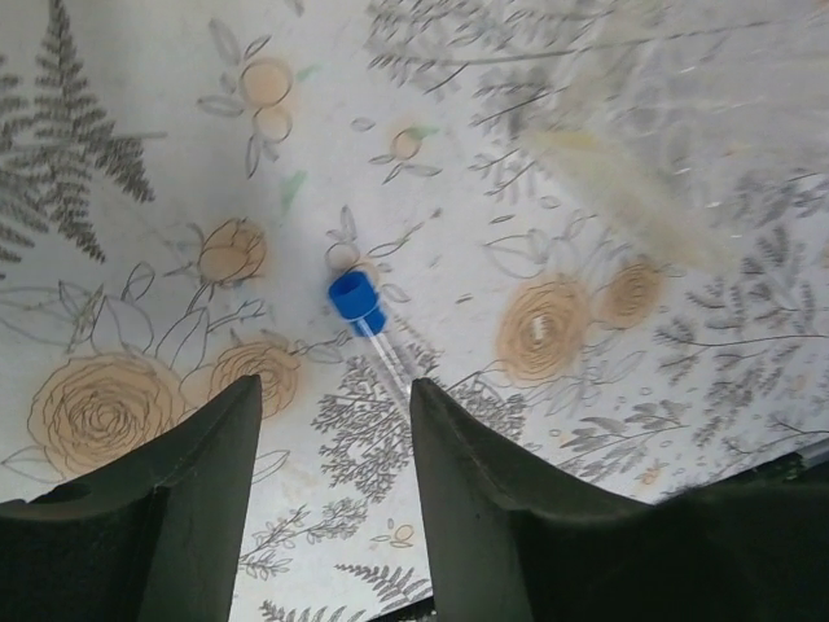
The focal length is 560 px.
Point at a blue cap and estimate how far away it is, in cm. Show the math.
Position in the image: (351, 292)
Edge pixels: (340, 276), (378, 332)
Size in the image = √((378 - 340)² + (332 - 276)²) = 68 px
Physical size ≈ 2.0 cm
Depth = focal length · physical size / size in the image = 560 · 2.0 / 68 = 16.5 cm
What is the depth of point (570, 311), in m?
0.203
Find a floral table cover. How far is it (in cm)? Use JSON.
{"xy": [100, 180], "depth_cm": 13.3}
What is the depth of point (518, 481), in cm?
8.0
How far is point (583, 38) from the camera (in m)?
0.168
